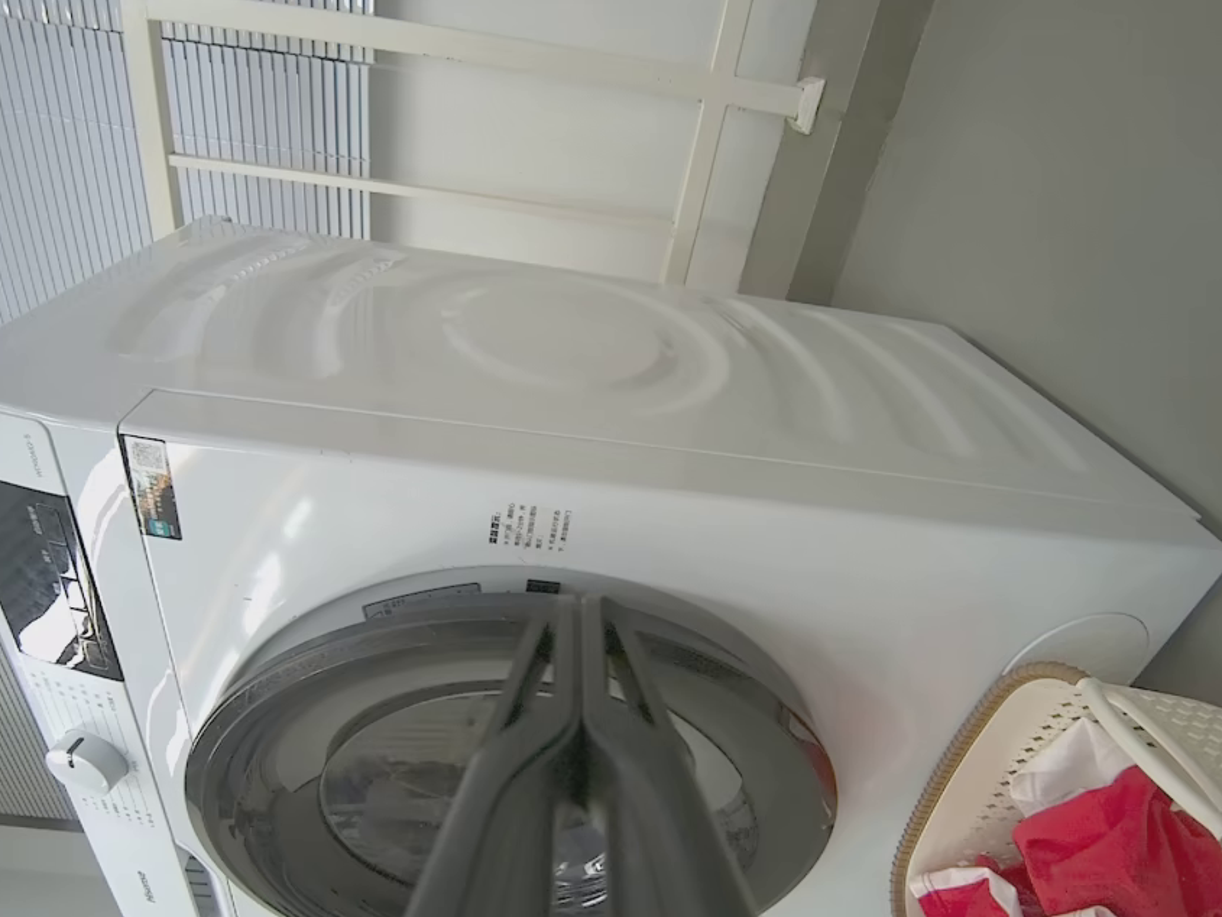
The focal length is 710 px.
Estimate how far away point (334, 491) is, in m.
0.426
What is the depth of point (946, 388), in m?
0.634
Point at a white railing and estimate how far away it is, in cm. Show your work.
Location: (709, 86)
Endpoints: (136, 133), (719, 133)
Apparent span = 719 - 136 = 583 px
Physical span ~ 90.2 cm
Depth = focal length * physical span / apparent span = 710 * 90.2 / 583 = 109.8 cm
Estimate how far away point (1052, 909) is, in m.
0.474
